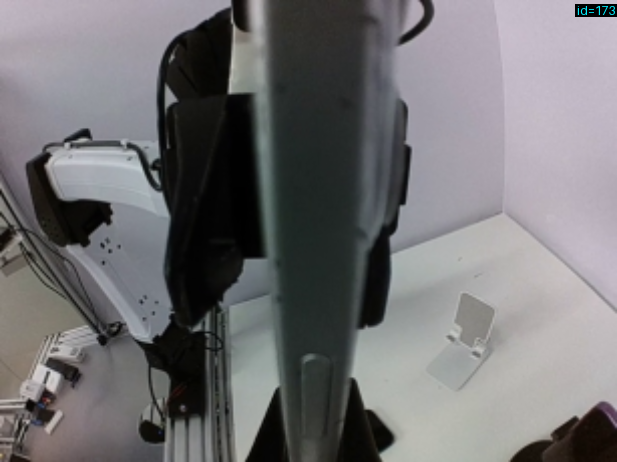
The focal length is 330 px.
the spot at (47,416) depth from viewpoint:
51.4 cm
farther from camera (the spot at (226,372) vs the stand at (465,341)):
the spot at (226,372)
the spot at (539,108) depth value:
51.6 cm
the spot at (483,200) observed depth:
75.0 cm
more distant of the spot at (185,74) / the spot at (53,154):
the spot at (53,154)
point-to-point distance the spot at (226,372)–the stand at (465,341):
42.5 cm
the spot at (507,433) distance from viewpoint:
34.1 cm
